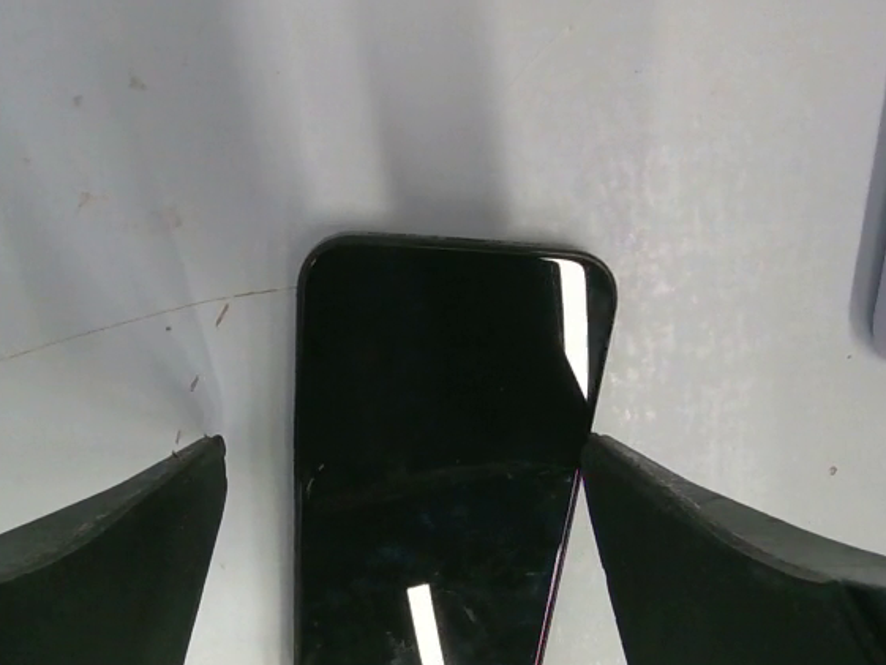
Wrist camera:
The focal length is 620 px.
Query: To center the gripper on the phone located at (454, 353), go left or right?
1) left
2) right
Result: 2
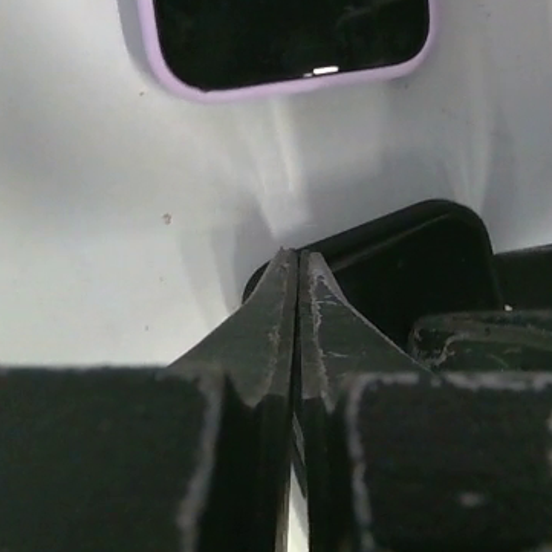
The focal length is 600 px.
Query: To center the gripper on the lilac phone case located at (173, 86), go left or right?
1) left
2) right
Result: 1
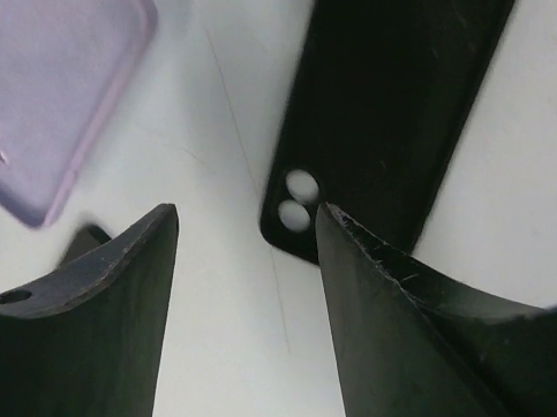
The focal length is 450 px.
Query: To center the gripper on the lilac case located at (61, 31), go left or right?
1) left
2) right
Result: 1
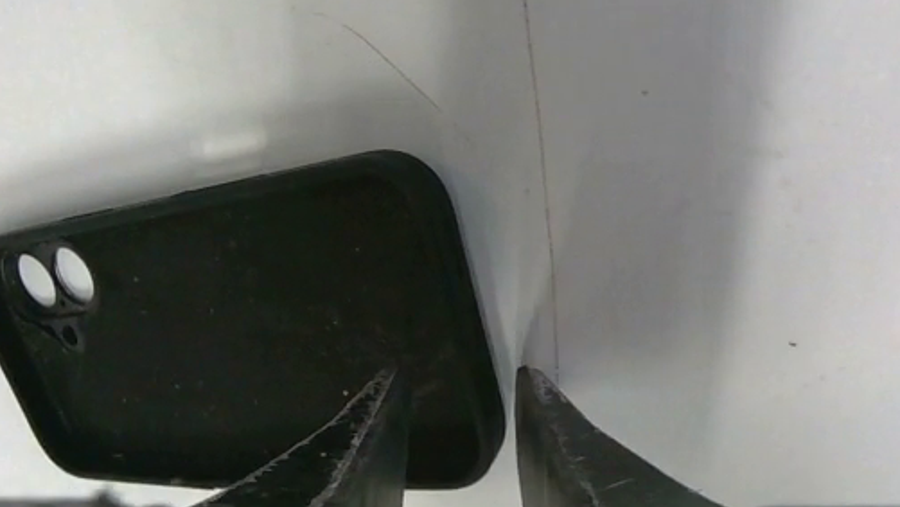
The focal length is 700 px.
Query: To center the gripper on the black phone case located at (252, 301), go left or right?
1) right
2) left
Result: 2
